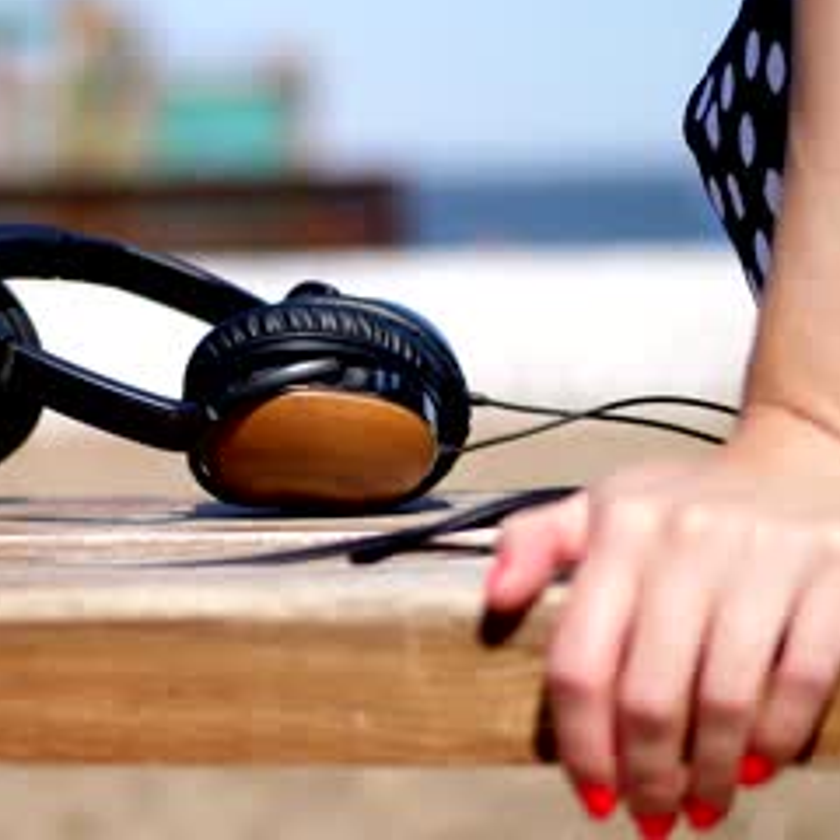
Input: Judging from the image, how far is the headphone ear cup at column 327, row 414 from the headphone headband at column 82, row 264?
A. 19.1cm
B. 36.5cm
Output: A
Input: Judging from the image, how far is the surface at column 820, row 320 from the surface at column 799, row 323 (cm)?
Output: 0.6cm
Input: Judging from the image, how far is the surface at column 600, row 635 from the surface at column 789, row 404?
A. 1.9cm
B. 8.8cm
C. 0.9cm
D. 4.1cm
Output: B
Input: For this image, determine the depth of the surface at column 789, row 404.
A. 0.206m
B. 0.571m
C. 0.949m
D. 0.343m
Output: C
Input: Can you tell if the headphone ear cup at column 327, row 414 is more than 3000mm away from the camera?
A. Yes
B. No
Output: B
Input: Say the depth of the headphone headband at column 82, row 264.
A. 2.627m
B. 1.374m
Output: B
